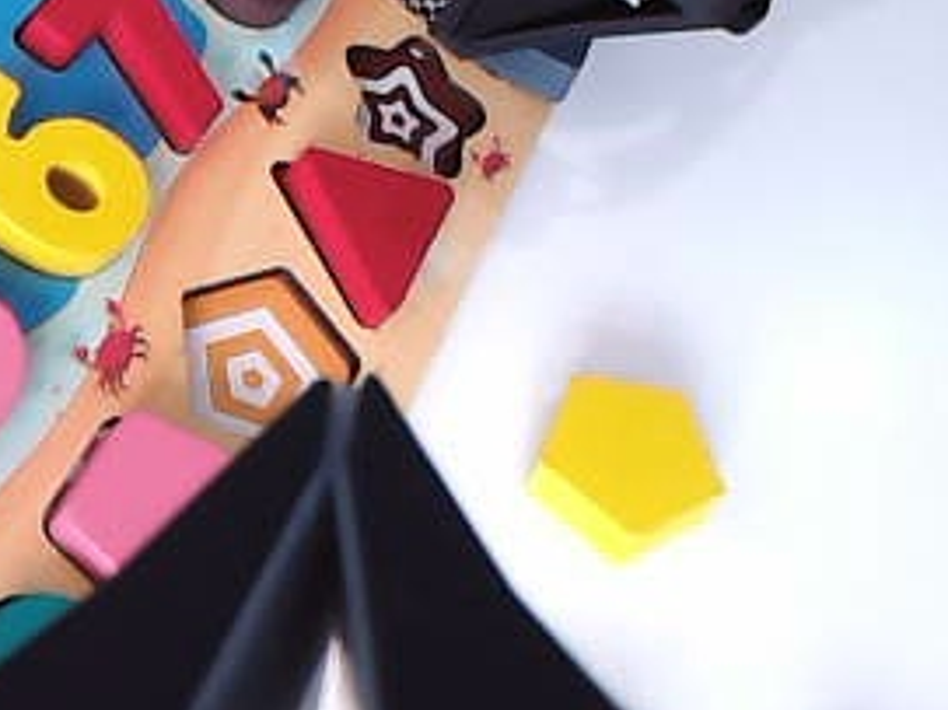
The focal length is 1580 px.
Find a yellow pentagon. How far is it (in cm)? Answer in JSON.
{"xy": [624, 466], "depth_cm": 30.5}
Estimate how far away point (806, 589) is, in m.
0.310
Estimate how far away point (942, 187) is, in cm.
39.2
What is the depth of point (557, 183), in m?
0.362
